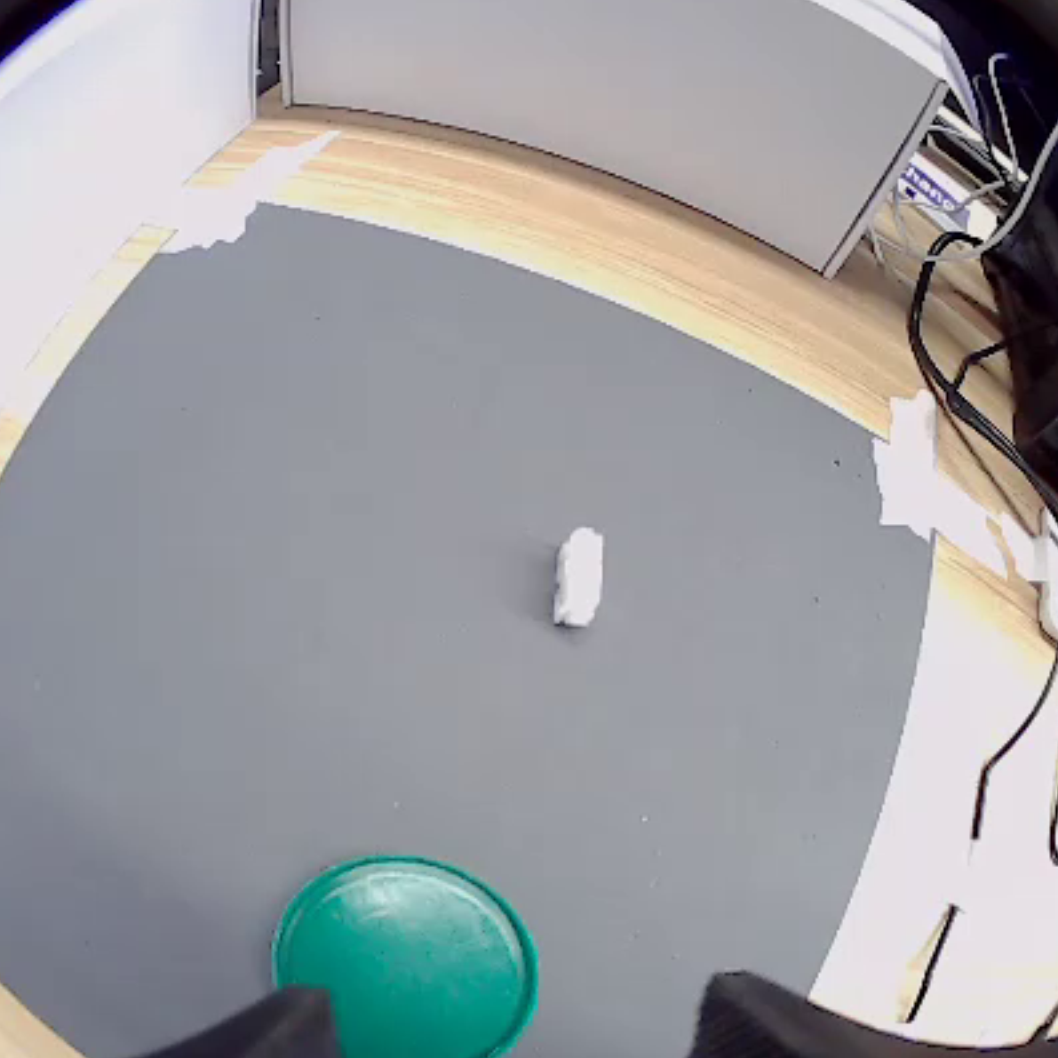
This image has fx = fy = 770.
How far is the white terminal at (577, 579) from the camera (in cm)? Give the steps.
Real span ~ 3.2 cm
Edges: (575, 628), (581, 529)
Span in the image = sqrt((581 - 575)**2 + (628 - 529)**2) = 99 px
Distance = focal length * real span / span in the image = 770 * 3.2 / 99 = 24.9 cm
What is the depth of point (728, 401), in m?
0.289
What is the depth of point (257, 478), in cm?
25.8
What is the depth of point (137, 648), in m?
0.235
